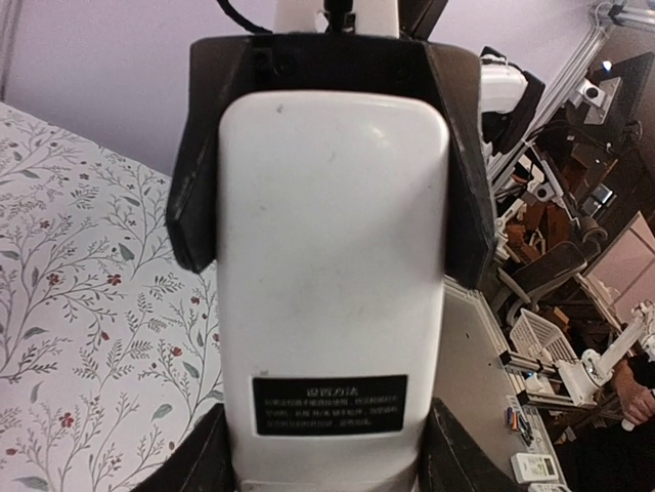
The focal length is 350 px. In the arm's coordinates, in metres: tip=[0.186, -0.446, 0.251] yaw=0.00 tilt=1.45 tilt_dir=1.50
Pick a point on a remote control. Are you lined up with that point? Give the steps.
Remote control: at (333, 267)
Going straight down, the gripper lands at: (325, 421)
Gap right in the picture ≈ -0.023 m (measured in the arm's xy plane; from this camera angle, the point appears right of the landing spot)
Gap up in the picture ≈ 0.012 m
Picture right, in the arm's axes = (cos(yaw), sin(yaw)) = (cos(0.00), sin(0.00)) = (1.000, 0.000)
Picture up, in the arm's axes = (-sin(yaw), cos(yaw)) = (0.000, 1.000)
Move = gap right × picture right + gap up × picture up = -0.023 × (1.000, 0.000) + 0.012 × (0.000, 1.000) = (-0.023, 0.012) m
New position = tip + move = (0.186, -0.446) + (-0.023, 0.012) = (0.163, -0.434) m
Distance to move = √((-0.023)² + 0.012²) = 0.026 m
Lined up (within 0.02 m)? 0.026 ≥ 0.02, so no
